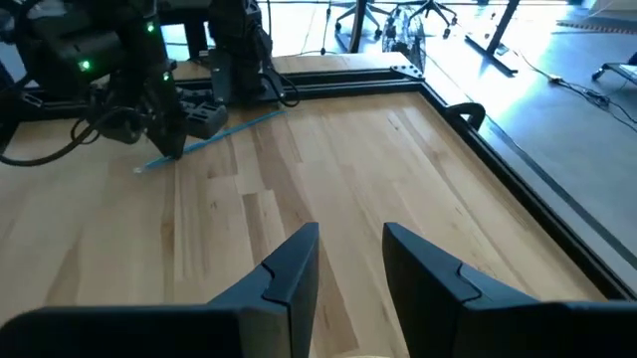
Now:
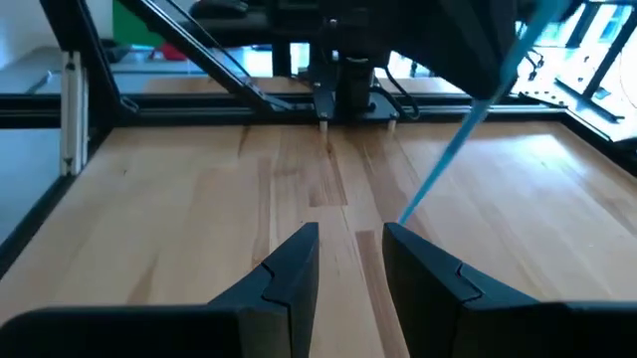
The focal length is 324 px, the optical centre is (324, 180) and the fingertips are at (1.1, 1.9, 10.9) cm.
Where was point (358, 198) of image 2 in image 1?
[249, 176]
